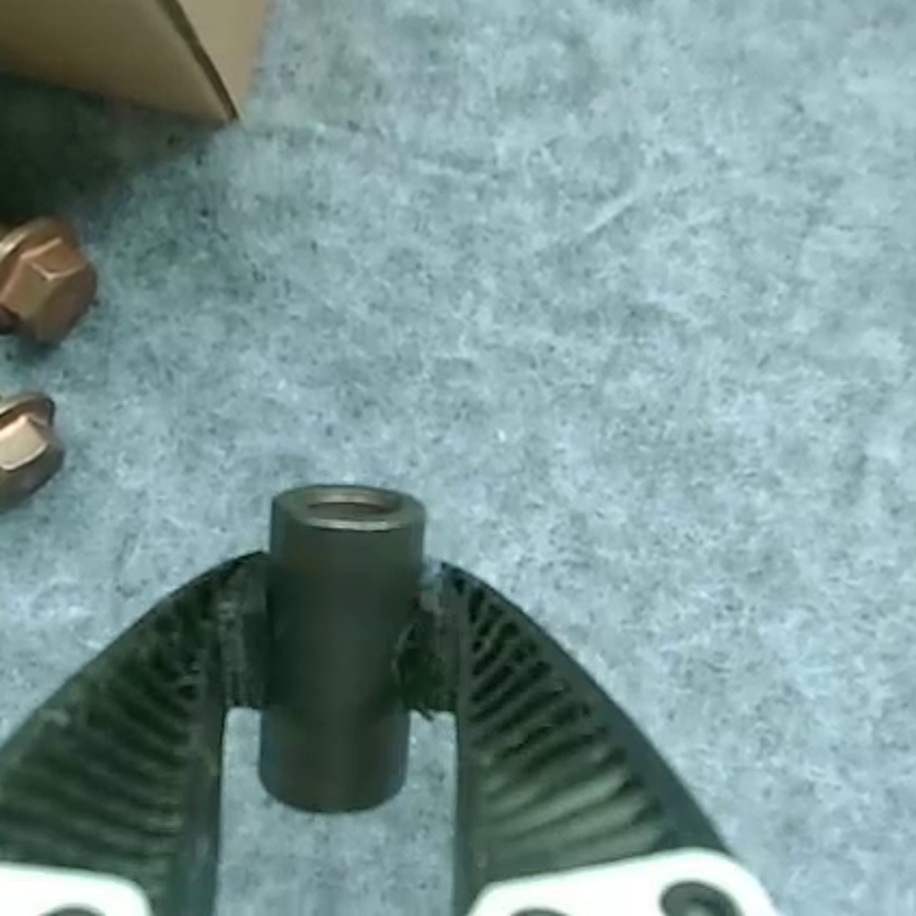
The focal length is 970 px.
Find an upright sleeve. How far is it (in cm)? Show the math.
Position in the image: (341, 658)
Endpoints: (328, 811), (352, 486)
Apparent size = √((352 - 328)² + (811 - 486)²) = 326 px
True size ≈ 3.8 cm
Depth = focal length · true size / apparent size = 970 · 3.8 / 326 = 11.3 cm
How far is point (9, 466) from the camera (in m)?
0.144
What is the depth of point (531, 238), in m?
0.157
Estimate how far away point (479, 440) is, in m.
0.156
